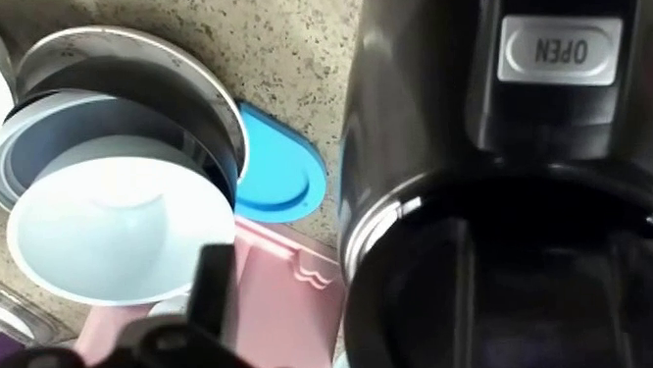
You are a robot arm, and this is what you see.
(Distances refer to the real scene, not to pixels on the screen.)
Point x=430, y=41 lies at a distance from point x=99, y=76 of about 25.9 cm.
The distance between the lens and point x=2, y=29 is 50.9 cm.
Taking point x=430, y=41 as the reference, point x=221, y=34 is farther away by 20.9 cm.
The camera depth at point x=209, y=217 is 50.7 cm.
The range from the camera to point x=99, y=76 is 45.6 cm.
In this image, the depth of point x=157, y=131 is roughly 46.8 cm.
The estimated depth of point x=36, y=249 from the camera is 48.2 cm.
